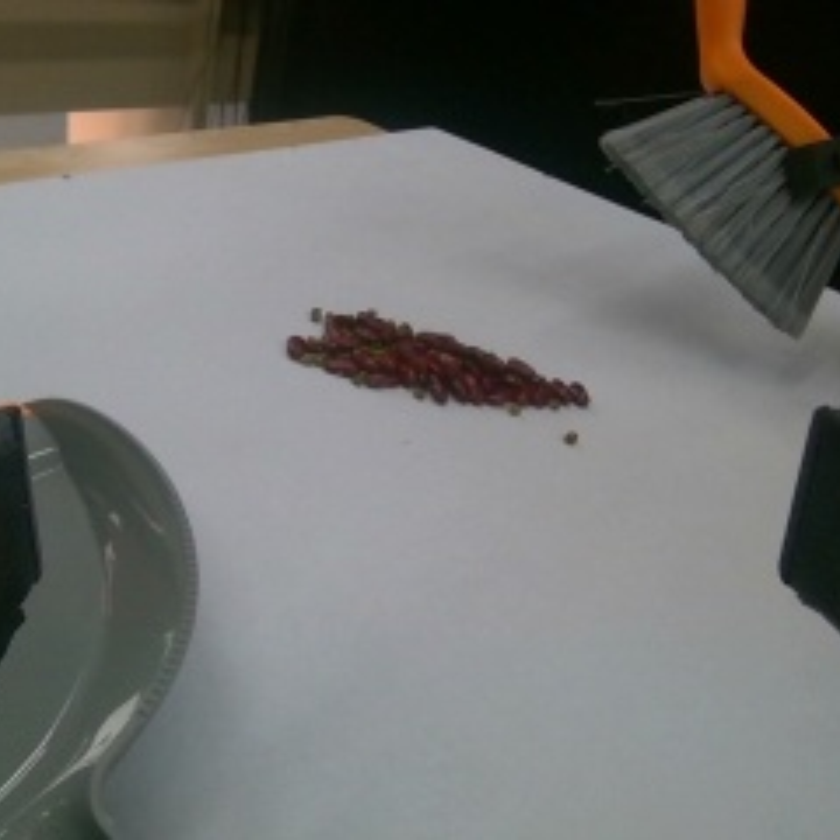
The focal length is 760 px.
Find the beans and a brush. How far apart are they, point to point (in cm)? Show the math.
Beans: at (435, 358), depth ≈ 35.3 cm
Brush: at (736, 187), depth ≈ 37.9 cm
Difference across the image ≈ 17.8 cm
Depth difference = 37.9 − 35.3 = 2.6 cm
Distance = √(difference across the image² + depth difference²) = √(17.8² + 2.6²) = 18.0 cm
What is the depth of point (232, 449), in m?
0.276
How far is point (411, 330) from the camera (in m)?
0.372
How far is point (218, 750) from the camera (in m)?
0.181
